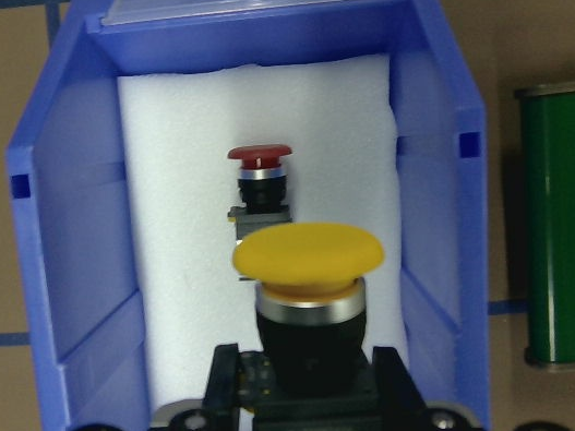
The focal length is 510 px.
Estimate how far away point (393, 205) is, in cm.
31.9
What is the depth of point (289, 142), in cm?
31.9
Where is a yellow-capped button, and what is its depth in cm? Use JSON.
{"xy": [306, 259], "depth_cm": 13.7}
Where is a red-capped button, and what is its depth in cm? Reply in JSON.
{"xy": [256, 157], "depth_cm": 28.7}
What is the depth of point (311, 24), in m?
0.287
